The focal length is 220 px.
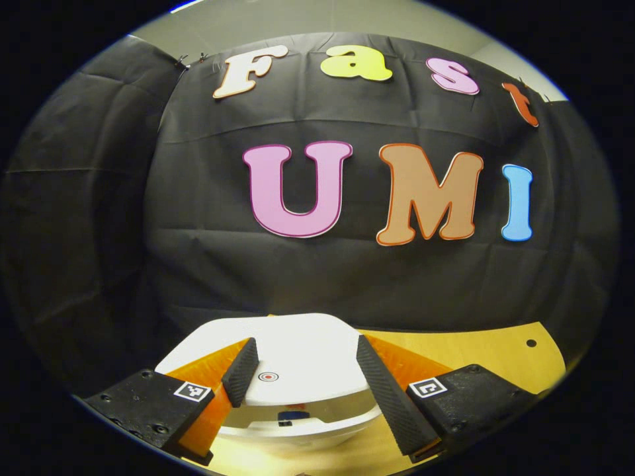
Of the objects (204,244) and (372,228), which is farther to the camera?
(204,244)

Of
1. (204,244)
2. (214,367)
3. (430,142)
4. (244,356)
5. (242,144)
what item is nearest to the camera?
(214,367)

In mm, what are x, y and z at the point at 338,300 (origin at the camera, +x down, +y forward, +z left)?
(221, 625, -69)

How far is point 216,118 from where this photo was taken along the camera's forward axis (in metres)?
0.533

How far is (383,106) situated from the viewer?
467 millimetres

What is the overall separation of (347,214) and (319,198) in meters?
0.088

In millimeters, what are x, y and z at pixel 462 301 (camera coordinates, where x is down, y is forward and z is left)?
(241, 554, -496)

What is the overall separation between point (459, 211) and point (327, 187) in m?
0.388

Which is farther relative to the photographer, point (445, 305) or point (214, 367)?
point (445, 305)

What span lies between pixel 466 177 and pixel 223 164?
72.4 cm

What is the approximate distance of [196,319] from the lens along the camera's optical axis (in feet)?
2.272

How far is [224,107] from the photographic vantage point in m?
0.523

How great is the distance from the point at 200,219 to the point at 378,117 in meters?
0.649

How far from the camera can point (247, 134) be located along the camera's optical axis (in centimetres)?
53.5

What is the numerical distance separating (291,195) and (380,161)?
0.263 metres

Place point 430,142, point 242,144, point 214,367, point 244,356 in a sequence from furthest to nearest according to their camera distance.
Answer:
point 242,144 → point 430,142 → point 244,356 → point 214,367

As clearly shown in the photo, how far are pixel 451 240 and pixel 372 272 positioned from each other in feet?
0.873

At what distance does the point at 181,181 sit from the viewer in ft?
1.911

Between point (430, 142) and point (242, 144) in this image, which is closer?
point (430, 142)

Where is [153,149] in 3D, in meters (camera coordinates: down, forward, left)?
(-0.384, 0.536, 0.610)

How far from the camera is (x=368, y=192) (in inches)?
20.72

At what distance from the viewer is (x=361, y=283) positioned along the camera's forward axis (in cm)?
60.0

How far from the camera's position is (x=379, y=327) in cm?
62.9
